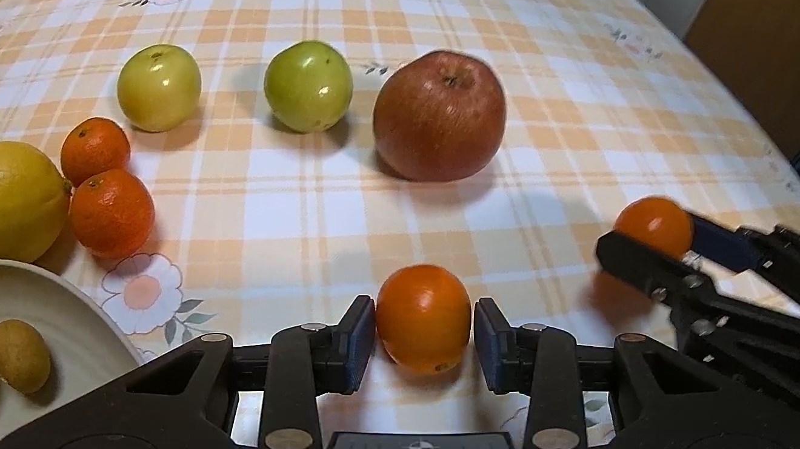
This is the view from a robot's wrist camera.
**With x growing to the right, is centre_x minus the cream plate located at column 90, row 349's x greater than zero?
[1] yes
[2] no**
1

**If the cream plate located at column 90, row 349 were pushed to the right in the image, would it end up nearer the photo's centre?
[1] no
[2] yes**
2

